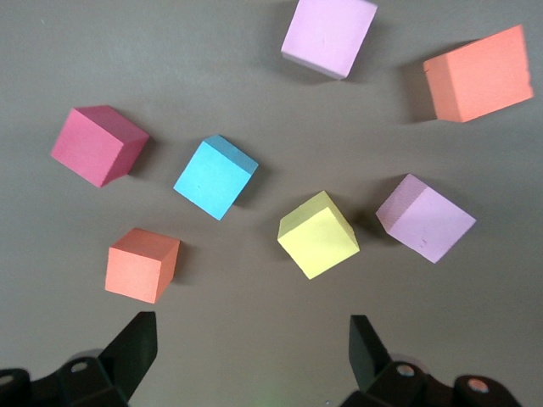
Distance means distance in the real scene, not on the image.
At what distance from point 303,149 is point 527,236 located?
0.930 ft

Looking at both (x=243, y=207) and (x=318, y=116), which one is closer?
(x=318, y=116)

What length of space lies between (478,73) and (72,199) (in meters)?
0.468

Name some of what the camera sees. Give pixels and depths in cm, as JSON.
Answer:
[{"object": "light blue block", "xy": [215, 176], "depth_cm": 33.1}, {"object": "lilac-pink block", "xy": [424, 217], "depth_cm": 32.6}, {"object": "orange block", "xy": [142, 264], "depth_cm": 37.1}, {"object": "red block", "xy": [97, 143], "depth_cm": 32.9}, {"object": "yellow block", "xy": [318, 234], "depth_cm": 33.9}]

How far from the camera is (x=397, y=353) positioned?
0.452m

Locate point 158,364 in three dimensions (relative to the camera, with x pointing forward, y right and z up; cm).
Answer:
(49.6, -17.6, -23.9)

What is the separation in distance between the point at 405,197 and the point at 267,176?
0.154 metres

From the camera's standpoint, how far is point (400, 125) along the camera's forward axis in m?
0.356

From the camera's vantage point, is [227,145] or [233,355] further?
[233,355]

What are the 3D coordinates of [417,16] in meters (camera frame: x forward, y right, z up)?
(0.322, 0.141, 0.189)

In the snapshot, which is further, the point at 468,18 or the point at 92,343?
the point at 92,343

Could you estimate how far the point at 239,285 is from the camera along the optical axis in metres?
0.438

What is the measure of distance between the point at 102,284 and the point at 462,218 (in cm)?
45.8

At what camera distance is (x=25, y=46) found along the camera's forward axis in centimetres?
36.1

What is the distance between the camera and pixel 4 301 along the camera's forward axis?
0.480 meters

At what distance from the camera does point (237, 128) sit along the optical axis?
1.219 ft

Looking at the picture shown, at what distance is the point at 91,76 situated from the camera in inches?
14.41

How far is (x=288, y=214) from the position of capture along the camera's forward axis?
39.7 centimetres
